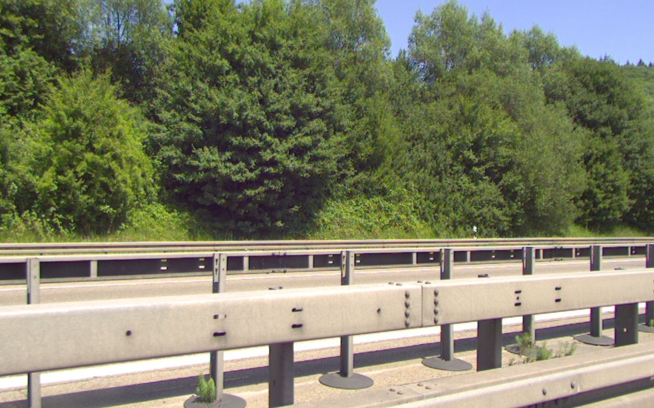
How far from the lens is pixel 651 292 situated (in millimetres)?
3855

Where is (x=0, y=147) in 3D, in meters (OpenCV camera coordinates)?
(-12.26, -2.04, 20.57)

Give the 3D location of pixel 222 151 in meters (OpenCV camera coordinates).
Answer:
(-4.59, -2.22, 24.92)

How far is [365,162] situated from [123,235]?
48.6 ft

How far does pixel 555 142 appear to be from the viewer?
123 ft

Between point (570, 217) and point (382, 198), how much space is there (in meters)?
18.1

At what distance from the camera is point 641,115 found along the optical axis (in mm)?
51884

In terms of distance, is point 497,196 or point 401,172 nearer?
point 401,172

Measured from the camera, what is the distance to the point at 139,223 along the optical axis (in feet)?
78.8

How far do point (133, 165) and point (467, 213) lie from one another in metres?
19.7

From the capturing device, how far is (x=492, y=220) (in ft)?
117

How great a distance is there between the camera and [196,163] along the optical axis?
24.8 m

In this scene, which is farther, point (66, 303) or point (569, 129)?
point (569, 129)

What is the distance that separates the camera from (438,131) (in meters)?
36.9

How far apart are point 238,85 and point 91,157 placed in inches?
297

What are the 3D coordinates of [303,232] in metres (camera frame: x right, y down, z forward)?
(-1.18, 1.34, 28.06)

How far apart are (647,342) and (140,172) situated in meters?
22.6

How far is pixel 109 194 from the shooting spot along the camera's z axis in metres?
23.0

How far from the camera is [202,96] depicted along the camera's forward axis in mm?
24830

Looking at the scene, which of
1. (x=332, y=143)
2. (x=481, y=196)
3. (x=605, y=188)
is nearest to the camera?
(x=332, y=143)

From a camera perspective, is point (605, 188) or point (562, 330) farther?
point (605, 188)

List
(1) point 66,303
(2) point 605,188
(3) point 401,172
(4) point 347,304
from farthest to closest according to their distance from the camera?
(2) point 605,188 > (3) point 401,172 > (1) point 66,303 > (4) point 347,304

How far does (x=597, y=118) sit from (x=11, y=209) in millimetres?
40811
